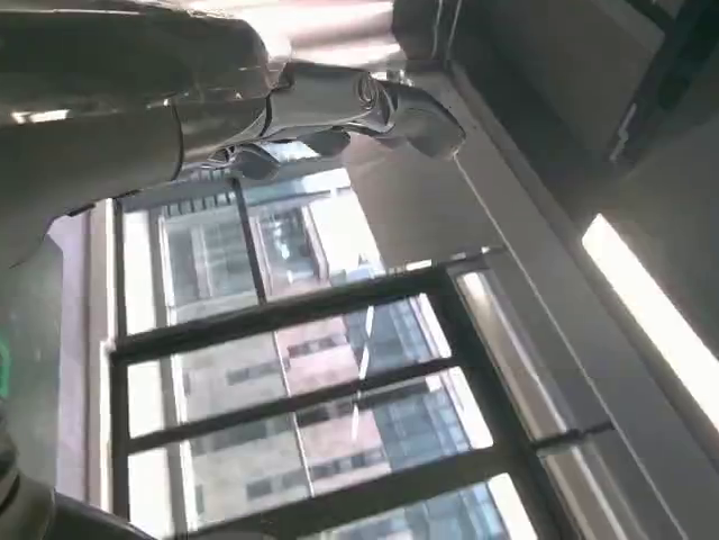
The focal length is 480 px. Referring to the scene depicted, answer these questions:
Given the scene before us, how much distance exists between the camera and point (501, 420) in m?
2.609

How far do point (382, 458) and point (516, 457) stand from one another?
0.680 metres

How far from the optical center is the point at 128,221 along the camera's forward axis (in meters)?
3.507

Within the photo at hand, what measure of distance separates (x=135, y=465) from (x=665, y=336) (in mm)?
2531

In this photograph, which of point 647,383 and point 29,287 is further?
point 647,383

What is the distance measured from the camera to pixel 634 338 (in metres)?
2.619

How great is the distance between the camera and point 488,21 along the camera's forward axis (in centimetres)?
375.9

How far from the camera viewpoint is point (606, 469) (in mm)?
2421

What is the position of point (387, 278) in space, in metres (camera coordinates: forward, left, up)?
(3.075, -0.169, -0.054)

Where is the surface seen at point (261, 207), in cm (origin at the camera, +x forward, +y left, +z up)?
(360.6, 74.7, 47.1)

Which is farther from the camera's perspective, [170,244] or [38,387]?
[170,244]

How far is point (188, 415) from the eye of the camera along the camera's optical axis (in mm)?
2699

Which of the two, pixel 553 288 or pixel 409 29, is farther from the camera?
pixel 409 29

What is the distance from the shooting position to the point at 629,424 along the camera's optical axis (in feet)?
7.800

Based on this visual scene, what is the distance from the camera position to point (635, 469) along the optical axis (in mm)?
2345

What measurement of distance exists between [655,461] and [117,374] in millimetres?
2851

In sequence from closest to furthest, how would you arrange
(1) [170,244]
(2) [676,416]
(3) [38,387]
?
(3) [38,387]
(2) [676,416]
(1) [170,244]

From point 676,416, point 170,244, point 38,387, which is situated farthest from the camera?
point 170,244

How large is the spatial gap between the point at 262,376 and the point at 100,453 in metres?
0.927

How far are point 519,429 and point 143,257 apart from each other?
267.4cm

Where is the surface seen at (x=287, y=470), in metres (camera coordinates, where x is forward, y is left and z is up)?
(2.531, 0.388, -1.068)

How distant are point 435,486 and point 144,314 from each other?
206.3cm

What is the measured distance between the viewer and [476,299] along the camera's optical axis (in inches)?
119.85
